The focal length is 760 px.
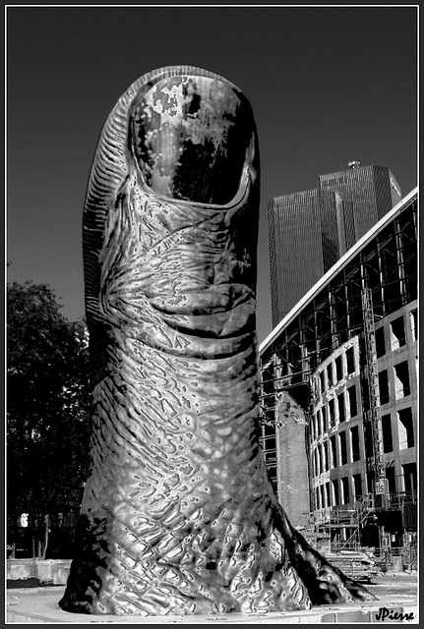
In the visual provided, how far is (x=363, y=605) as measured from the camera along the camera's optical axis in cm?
651

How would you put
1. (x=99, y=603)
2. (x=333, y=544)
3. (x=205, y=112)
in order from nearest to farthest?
(x=99, y=603), (x=205, y=112), (x=333, y=544)

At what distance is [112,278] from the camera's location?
7.19 m

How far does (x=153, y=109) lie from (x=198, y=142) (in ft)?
1.72

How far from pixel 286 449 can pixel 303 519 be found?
537 cm

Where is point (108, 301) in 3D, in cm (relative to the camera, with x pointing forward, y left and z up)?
(716, 98, 13)

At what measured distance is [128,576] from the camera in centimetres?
614

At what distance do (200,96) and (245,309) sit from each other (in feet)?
6.80

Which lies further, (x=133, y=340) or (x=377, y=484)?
(x=377, y=484)

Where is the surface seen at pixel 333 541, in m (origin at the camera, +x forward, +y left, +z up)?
(43.28, -6.97, -12.95)

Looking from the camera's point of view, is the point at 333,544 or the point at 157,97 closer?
the point at 157,97

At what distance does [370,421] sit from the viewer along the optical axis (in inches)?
1662

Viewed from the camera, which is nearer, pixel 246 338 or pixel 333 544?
pixel 246 338

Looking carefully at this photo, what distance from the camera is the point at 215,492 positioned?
257 inches

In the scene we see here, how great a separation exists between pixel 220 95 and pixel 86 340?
69.1ft

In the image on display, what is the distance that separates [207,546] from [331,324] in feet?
140

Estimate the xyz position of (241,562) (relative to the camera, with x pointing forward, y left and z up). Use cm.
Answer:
(636, -25, -209)

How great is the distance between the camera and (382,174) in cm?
7450

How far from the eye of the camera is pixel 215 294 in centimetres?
707

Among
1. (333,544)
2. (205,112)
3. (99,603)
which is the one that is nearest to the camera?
(99,603)

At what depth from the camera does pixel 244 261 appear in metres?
7.45

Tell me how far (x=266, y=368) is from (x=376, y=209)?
28.4 m

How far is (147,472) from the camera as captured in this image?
653 centimetres
